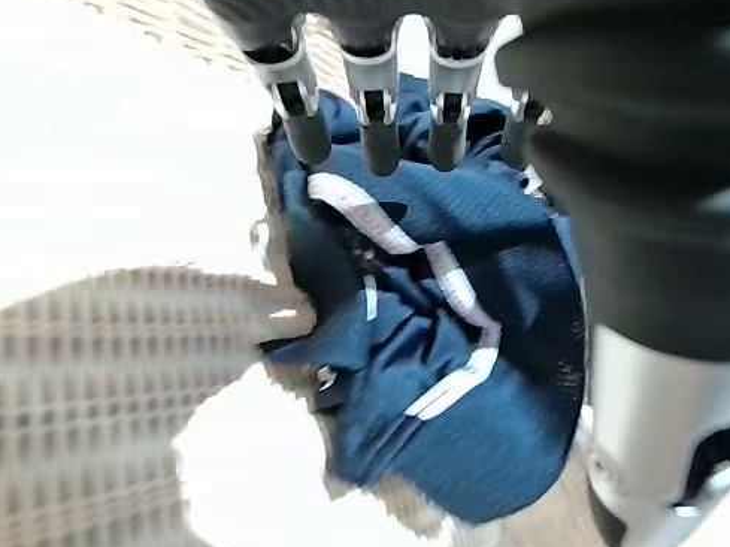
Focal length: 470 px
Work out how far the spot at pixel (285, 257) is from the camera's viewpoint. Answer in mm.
around 226 millimeters

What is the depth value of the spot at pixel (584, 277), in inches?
around 2.6 inches

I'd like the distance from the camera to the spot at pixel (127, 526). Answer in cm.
around 12.6 centimeters

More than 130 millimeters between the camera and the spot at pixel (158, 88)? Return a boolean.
true

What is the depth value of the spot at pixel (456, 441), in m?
around 0.179 meters

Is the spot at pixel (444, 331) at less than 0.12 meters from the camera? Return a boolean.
false

